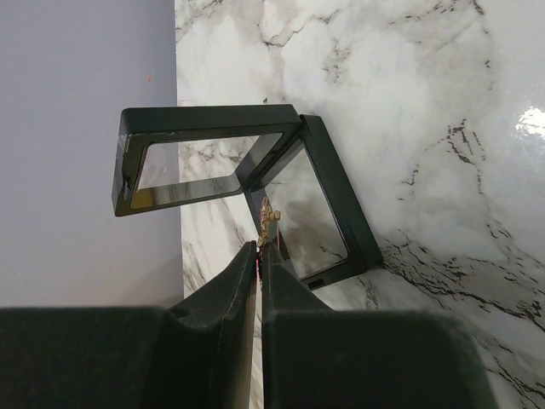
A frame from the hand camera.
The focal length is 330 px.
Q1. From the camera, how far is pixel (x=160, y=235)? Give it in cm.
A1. Roughly 37.1 cm from the viewpoint.

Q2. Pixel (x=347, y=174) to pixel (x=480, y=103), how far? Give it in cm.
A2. Roughly 5.5 cm in a straight line.

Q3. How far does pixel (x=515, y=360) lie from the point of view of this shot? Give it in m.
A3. That's 0.095 m.

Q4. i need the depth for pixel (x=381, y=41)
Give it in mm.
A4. Looks like 115 mm.

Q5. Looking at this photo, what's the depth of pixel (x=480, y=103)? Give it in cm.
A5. It's about 9.2 cm away.

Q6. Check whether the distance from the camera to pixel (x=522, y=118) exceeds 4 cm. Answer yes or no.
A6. yes

